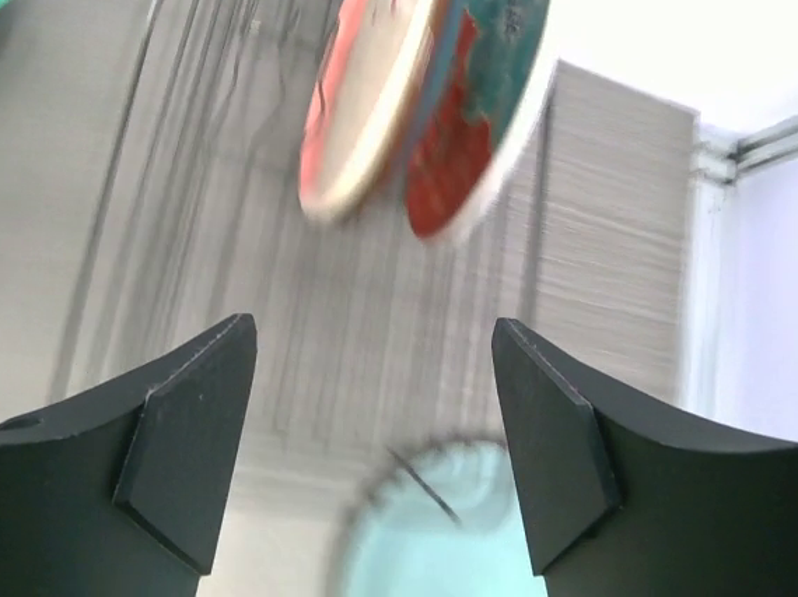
To center on the red-and-teal plate at <480, 94>, the arm must translate right.
